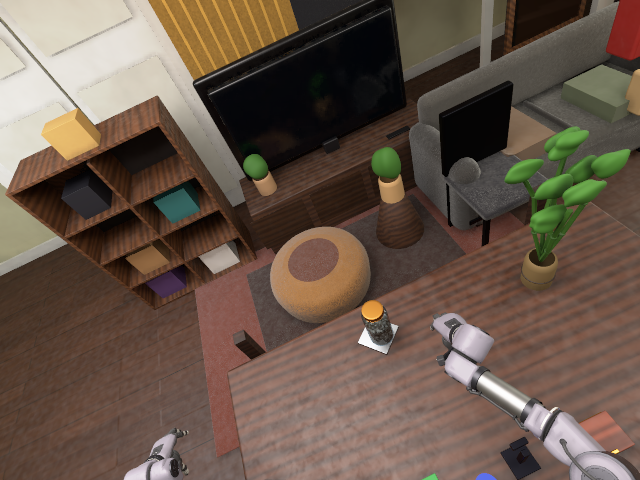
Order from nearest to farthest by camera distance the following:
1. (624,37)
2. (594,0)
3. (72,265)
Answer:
(624,37) → (594,0) → (72,265)

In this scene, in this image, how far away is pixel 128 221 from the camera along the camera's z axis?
2.780 meters

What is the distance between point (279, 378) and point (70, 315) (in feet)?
8.896

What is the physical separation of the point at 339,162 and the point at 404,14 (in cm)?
212.6

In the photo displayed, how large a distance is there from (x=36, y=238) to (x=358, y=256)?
3.720 meters

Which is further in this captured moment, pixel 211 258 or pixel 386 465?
pixel 211 258

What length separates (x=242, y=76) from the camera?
2.284 meters

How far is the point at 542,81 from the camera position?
8.632ft

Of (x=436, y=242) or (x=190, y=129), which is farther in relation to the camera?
(x=190, y=129)

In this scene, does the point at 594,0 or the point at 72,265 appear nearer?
the point at 594,0

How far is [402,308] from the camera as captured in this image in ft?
5.152

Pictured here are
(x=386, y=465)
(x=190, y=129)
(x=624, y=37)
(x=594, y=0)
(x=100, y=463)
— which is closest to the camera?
(x=386, y=465)

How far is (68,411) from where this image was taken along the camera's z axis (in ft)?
8.681

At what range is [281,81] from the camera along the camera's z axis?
7.779ft

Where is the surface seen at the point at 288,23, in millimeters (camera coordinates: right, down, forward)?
(-213, -1461, 2471)

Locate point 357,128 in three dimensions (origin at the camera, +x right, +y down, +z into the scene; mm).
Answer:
(295, -877, 2881)

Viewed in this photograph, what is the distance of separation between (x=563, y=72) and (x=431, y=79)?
1539 millimetres

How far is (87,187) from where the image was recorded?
223.3 centimetres

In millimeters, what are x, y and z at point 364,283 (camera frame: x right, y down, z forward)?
(291, 285, 2397)

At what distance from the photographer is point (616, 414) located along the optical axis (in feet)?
3.735

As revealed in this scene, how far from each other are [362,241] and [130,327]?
6.576 ft

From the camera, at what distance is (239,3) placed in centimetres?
230.3

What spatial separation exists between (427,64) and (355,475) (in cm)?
407.2
